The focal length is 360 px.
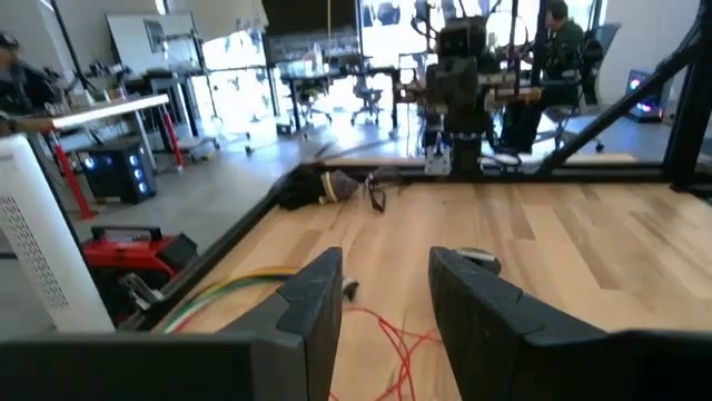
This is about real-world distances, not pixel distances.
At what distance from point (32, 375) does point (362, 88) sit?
5380mm

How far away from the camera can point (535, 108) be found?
2.76 m

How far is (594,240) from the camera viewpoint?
1.659ft

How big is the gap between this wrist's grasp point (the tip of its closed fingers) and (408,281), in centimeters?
36.1

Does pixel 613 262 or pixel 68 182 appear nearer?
pixel 613 262

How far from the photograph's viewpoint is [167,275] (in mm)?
1540

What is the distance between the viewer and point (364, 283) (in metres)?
0.46

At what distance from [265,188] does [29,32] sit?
9.523 ft

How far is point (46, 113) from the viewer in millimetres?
3053

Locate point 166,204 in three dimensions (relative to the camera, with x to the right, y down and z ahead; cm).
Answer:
(-172.5, 0.7, 322.1)

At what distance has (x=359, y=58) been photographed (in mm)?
4917

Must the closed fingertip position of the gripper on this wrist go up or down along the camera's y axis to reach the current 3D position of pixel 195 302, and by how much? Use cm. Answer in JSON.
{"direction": "down", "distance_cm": 10.3}

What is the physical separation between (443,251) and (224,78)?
18.752ft

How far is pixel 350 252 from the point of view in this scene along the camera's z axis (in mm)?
534

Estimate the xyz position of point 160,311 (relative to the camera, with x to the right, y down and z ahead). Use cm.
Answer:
(-23.4, 12.7, 42.3)

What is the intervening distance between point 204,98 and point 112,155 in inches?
89.80

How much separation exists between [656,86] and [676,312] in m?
0.44

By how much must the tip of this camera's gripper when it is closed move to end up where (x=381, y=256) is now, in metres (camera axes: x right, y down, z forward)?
(0.022, 0.057, 0.407)

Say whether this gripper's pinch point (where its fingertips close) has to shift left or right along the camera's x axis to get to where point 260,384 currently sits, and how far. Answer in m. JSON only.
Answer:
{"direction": "left", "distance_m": 0.021}

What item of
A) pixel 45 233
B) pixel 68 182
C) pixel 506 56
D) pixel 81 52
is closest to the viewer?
pixel 506 56

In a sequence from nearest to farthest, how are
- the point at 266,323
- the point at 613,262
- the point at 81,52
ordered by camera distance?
the point at 266,323 < the point at 613,262 < the point at 81,52

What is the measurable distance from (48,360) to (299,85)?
556.9cm

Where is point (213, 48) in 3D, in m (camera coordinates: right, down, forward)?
(-2.021, -2.154, 4.977)

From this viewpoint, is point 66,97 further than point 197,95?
No

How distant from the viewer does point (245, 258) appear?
54.2 centimetres

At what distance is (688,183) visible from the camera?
2.099ft

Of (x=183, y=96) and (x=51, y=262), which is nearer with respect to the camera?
(x=51, y=262)
